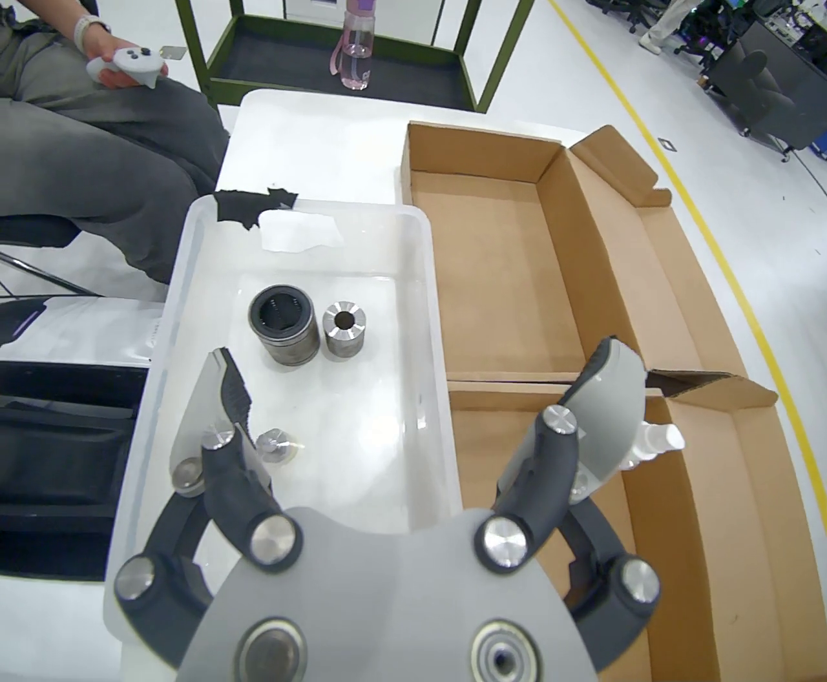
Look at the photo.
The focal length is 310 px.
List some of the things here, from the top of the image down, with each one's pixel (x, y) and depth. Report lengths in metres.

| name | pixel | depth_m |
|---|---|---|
| green metal cart | [252, 52] | 0.785 |
| black plastic tray | [256, 53] | 0.788 |
| pink water bottle | [351, 58] | 0.746 |
| cardboard box | [545, 251] | 0.408 |
| metal cylinder | [282, 317] | 0.283 |
| metal cylinder | [344, 322] | 0.288 |
| clear plastic bin | [373, 427] | 0.294 |
| white plastic bottle | [651, 440] | 0.185 |
| metal cylinder | [277, 446] | 0.251 |

